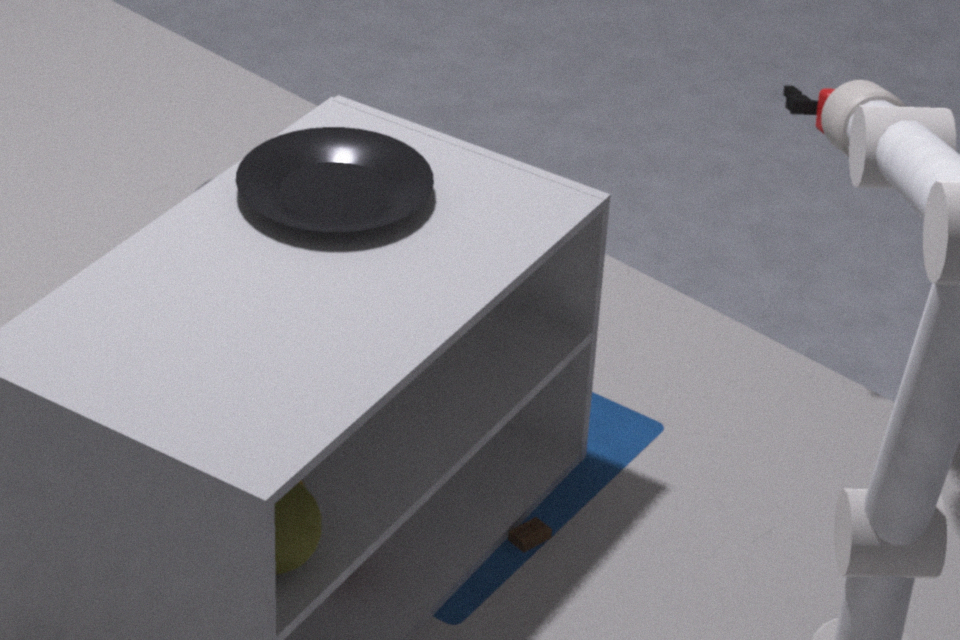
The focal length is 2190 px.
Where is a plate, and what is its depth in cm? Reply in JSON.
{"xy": [334, 179], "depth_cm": 184.3}
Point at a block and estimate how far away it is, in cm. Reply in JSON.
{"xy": [529, 534], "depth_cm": 190.8}
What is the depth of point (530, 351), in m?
1.896
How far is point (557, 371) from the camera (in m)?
1.886
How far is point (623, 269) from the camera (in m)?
2.268
